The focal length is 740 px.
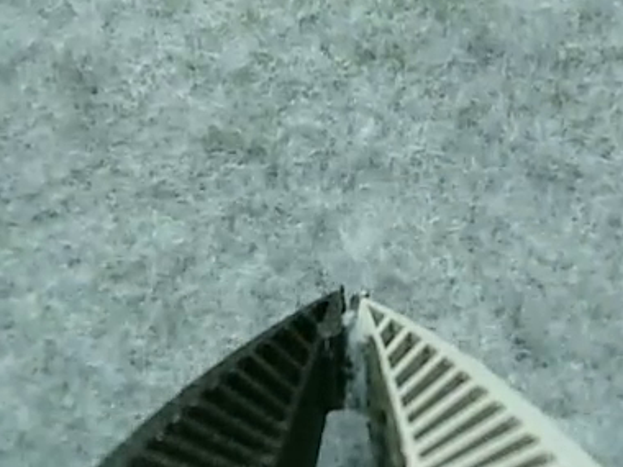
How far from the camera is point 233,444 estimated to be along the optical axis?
9.7 cm

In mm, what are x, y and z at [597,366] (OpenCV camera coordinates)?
(52, 24, 131)

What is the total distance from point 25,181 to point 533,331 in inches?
3.88

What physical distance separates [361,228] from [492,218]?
0.081 feet

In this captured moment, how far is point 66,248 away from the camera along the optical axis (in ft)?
0.472

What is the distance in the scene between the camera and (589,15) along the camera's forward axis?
13.4cm

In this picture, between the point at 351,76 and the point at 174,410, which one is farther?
the point at 351,76

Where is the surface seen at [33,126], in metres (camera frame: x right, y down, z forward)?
(-0.052, -0.020, 0.145)

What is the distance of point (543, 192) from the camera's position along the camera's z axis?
135mm

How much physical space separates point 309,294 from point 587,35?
72mm

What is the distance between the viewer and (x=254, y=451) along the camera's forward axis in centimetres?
9.6

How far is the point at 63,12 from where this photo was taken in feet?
0.477

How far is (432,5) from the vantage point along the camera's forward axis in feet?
0.452

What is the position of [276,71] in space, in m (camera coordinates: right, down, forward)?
(-0.007, -0.031, 0.141)

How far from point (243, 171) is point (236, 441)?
58mm

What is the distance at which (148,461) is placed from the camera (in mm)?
93

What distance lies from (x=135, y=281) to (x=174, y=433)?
0.049 m

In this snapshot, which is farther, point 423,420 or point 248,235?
point 248,235

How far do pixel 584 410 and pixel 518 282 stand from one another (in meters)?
0.025

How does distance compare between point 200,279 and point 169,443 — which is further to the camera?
point 200,279

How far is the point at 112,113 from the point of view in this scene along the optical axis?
144 millimetres
